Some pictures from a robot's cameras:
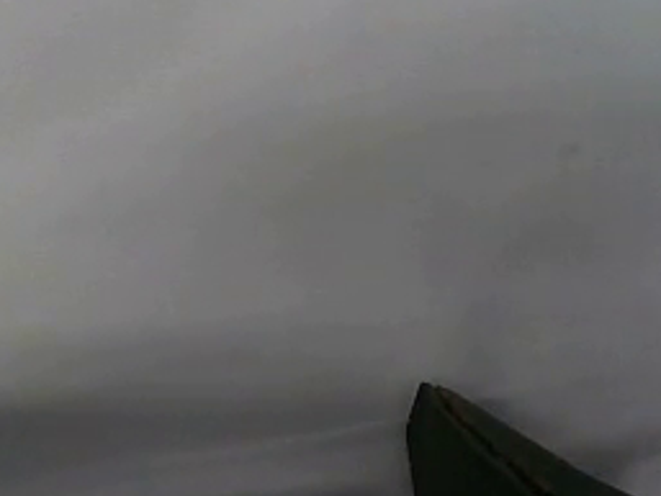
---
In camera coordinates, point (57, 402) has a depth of sixteen centimetres.
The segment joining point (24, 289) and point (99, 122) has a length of three centimetres.
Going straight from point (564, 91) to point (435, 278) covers three centimetres.
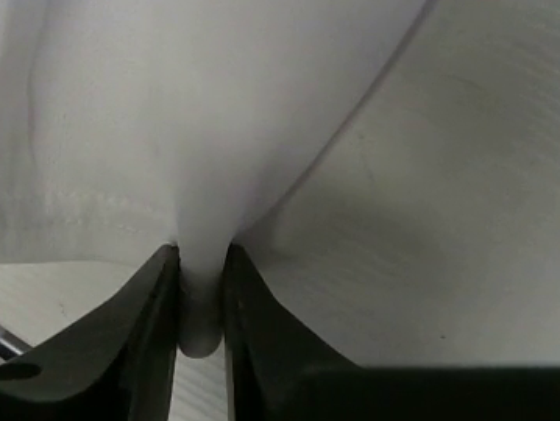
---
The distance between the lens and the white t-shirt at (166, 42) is twelve centimetres.
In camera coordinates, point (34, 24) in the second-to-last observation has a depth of fifteen centimetres.
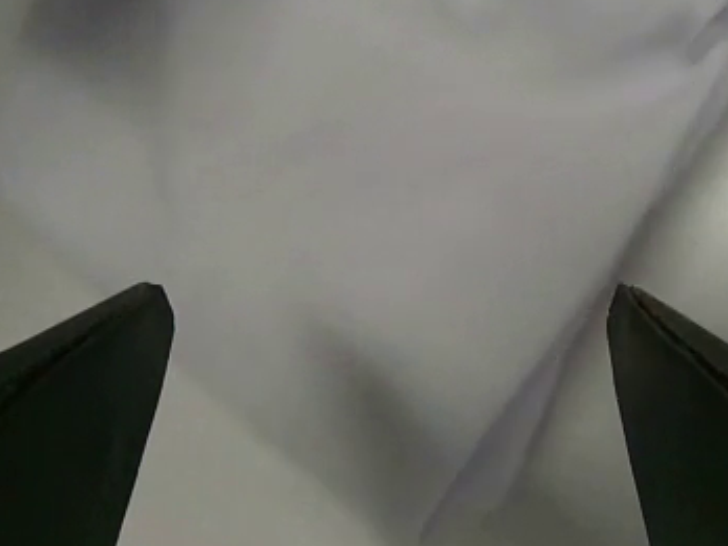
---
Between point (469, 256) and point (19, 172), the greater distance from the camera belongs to point (19, 172).
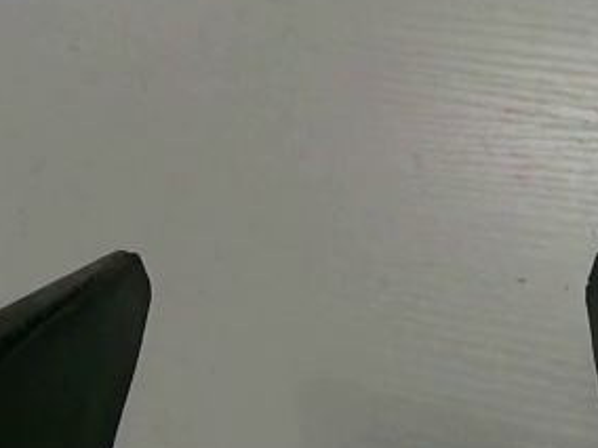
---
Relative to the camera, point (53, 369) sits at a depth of twelve centimetres.
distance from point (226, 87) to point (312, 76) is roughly three centimetres
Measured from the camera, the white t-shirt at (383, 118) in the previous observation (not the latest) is twenty-seven centimetres away.
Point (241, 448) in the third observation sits thirty centimetres from the camera.
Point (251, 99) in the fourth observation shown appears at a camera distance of twenty-nine centimetres.
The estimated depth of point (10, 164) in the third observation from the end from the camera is fourteen centimetres.
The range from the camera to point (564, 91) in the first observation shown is fifteen centimetres.
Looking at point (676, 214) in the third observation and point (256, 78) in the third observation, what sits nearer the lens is point (676, 214) in the third observation.
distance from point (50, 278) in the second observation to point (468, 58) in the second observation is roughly thirteen centimetres
